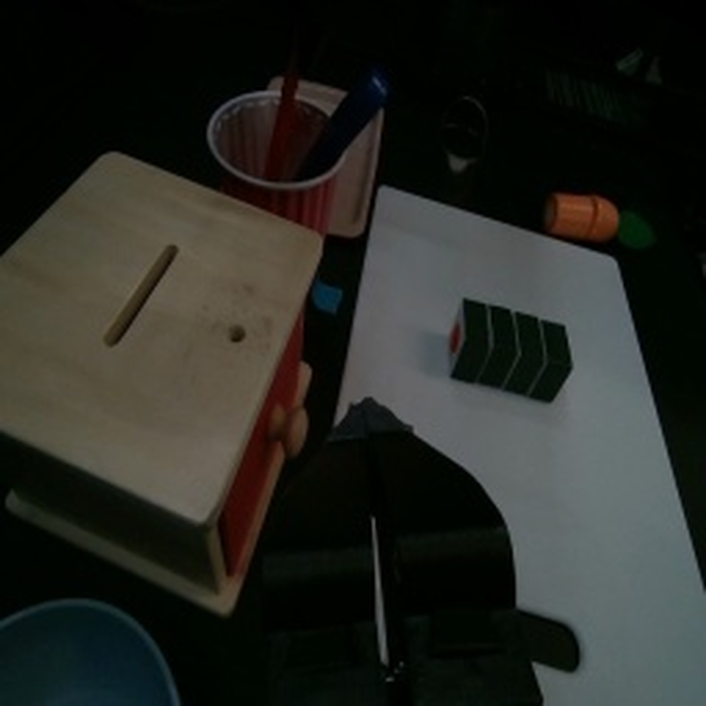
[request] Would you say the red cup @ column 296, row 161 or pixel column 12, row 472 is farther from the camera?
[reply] The red cup @ column 296, row 161
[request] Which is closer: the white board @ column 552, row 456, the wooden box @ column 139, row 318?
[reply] The wooden box
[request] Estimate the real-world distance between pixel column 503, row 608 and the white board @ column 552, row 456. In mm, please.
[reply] 306mm
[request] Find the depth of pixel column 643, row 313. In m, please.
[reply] 0.455m
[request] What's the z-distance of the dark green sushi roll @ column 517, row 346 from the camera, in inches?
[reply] 13.3in
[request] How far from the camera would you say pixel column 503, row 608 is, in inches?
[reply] 2.8in
